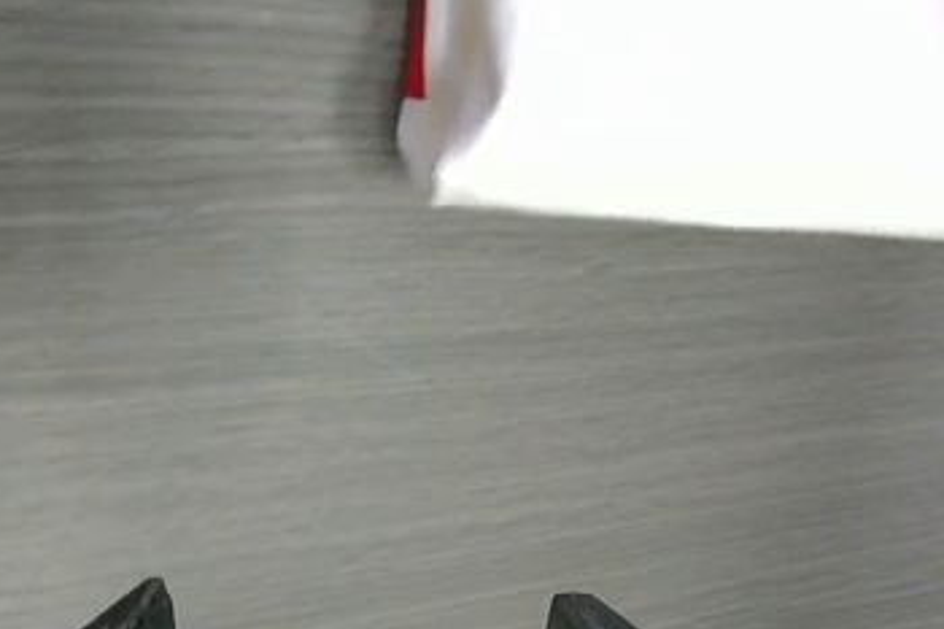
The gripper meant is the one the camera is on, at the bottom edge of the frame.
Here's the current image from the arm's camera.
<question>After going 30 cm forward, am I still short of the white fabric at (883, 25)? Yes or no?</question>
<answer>no</answer>
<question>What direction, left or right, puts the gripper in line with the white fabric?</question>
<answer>From what I can see, right.</answer>
